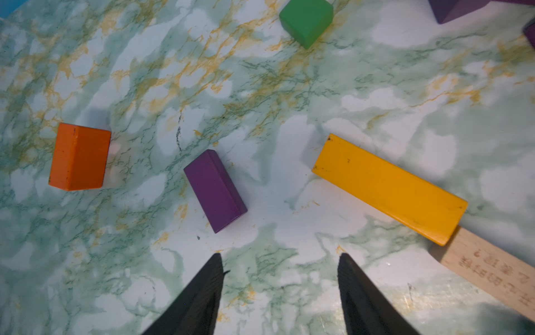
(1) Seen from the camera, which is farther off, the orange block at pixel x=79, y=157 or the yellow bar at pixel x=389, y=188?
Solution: The orange block
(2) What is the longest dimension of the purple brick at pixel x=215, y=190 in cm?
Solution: Around 5.9 cm
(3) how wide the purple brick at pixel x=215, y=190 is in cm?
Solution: Around 3.2 cm
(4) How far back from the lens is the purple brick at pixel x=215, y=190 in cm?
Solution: Around 15.5 cm
